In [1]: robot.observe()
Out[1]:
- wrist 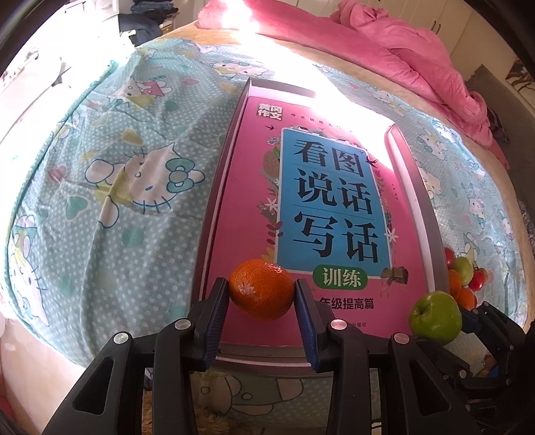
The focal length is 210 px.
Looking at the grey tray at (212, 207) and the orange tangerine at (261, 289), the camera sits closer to the orange tangerine.
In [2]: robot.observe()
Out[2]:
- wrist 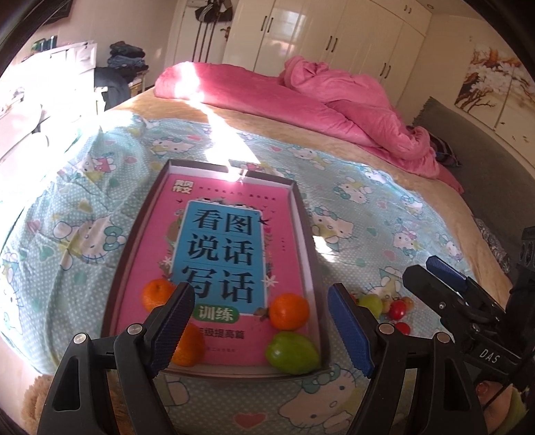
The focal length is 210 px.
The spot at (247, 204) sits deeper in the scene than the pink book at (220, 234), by 57 millimeters.
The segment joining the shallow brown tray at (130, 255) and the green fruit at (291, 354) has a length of 200 millimeters.
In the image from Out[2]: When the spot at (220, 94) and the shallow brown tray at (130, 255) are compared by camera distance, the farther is the spot at (220, 94).
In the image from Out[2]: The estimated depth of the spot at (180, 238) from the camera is 254 millimeters.
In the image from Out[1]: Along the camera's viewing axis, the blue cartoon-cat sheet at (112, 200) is 148 millimeters out.
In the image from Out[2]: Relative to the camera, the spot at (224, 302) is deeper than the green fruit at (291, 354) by 55 millimeters.
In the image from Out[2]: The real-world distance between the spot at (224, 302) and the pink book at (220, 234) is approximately 94 millimeters.
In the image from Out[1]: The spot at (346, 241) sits 177 millimeters from the camera.
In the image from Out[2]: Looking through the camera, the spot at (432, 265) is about 175 millimeters away.
